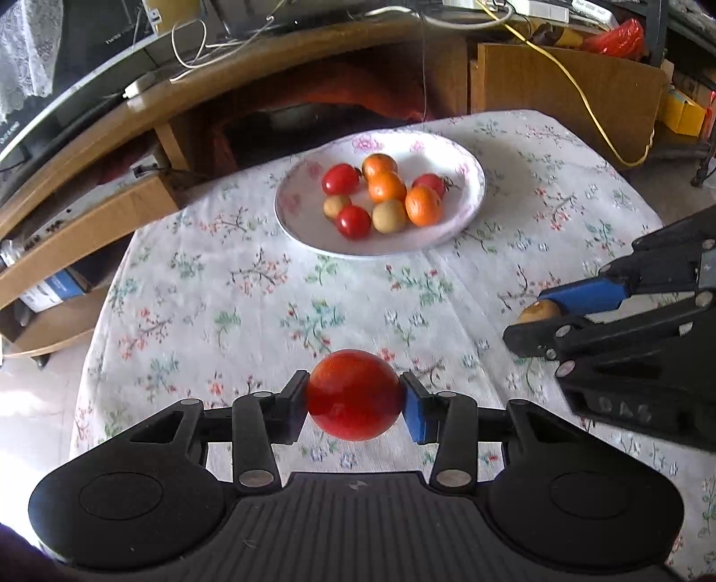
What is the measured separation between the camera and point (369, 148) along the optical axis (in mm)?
325

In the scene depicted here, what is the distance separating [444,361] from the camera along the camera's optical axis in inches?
8.14

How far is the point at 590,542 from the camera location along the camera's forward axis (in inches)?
1.40

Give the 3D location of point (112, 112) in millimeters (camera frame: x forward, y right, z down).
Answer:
(371, -403, -313)

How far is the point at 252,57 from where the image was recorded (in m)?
0.28

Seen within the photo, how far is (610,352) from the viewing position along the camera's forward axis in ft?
0.30

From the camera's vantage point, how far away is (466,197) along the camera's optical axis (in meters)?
0.26

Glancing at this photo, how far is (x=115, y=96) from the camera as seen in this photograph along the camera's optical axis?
0.40 metres

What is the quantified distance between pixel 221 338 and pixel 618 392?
246 millimetres

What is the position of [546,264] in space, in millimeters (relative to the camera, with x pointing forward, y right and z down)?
(231, 148, -30)

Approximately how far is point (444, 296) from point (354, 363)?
4.82 inches

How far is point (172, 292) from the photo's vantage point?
0.907ft

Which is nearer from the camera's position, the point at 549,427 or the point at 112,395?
the point at 549,427

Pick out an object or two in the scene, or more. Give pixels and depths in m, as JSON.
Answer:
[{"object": "floral tablecloth", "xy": [224, 304], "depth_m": 0.259}, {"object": "brown fruit", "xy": [539, 310], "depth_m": 0.154}, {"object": "white floral plate", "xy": [465, 211], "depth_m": 0.247}, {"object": "red tomato", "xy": [353, 394], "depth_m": 0.125}]

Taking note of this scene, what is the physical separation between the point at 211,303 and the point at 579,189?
359 mm

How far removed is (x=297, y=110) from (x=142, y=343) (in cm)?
36.7

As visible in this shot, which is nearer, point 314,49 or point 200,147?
point 314,49

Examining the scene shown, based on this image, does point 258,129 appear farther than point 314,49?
Yes
